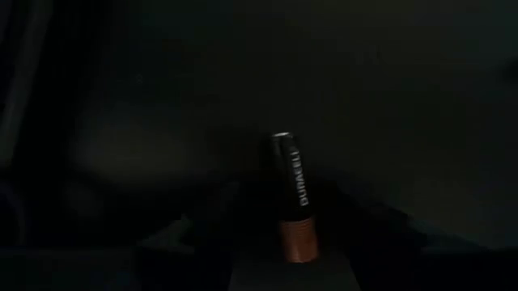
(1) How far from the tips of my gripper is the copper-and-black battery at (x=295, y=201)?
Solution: Approximately 0.5 centimetres.
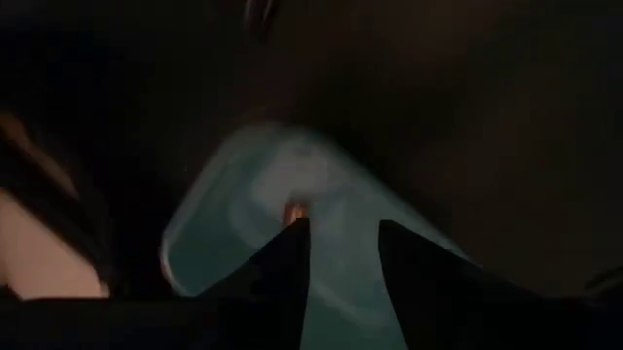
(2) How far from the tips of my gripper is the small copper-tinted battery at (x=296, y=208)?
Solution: Approximately 10.4 centimetres.
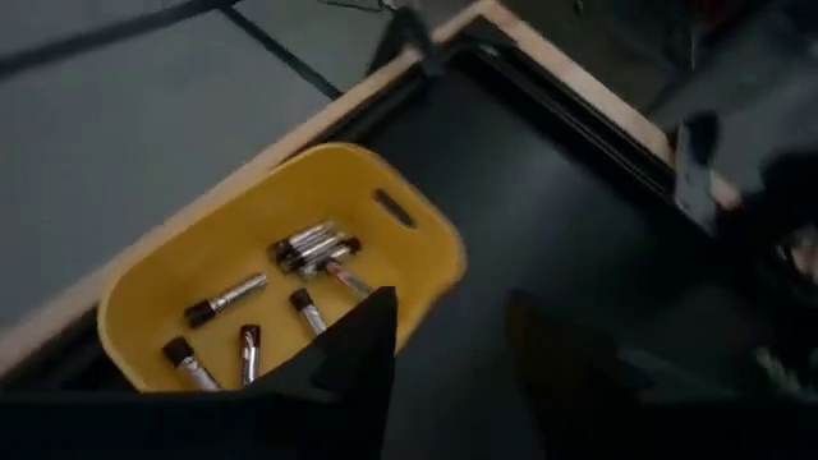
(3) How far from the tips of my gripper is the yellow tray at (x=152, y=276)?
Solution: Approximately 13.8 centimetres.
